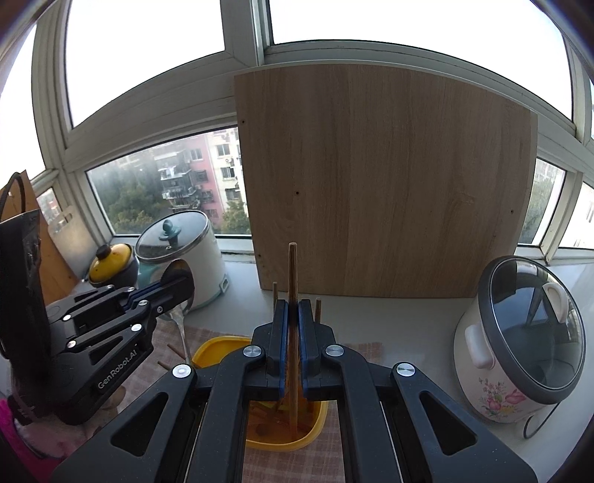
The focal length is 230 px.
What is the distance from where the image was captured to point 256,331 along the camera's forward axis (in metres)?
0.097

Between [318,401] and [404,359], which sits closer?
[318,401]

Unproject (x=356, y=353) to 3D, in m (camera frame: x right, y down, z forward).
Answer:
(0.024, 0.040, 0.077)

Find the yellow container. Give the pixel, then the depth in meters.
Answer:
(211, 347), 0.232 meters

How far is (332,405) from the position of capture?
0.274 metres

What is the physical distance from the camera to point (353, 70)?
24.3cm

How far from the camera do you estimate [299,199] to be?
36.2 centimetres

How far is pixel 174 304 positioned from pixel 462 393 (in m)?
0.422

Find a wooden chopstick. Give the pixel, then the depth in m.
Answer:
(293, 282), 0.126 m

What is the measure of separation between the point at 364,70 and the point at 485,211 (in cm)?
30.8

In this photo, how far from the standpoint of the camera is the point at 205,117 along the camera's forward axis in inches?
13.44

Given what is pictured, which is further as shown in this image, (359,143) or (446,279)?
(446,279)

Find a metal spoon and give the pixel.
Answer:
(180, 319)

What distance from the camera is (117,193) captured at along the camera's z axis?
56.7 cm

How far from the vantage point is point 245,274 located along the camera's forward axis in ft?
1.700

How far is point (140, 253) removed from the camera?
36.4cm

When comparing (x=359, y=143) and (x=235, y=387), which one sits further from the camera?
(x=359, y=143)

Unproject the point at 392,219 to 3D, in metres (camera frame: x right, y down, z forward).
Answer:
(0.162, -0.046, 0.345)

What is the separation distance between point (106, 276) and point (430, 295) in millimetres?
746

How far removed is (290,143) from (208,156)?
0.244 metres
